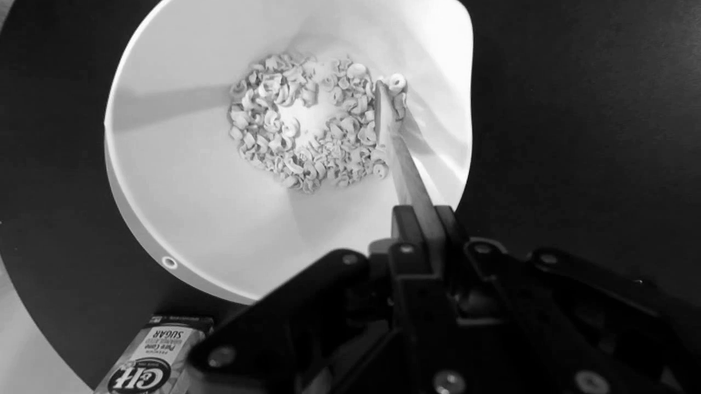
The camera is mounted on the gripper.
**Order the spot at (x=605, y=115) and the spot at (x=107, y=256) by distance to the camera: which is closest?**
the spot at (x=605, y=115)

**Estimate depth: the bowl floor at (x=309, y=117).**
roughly 0.448 m

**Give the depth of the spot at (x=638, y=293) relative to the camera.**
roughly 0.105 m

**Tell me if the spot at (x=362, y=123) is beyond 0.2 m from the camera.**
yep

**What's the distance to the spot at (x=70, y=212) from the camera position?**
roughly 0.560 m

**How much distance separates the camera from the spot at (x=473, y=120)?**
roughly 0.450 m

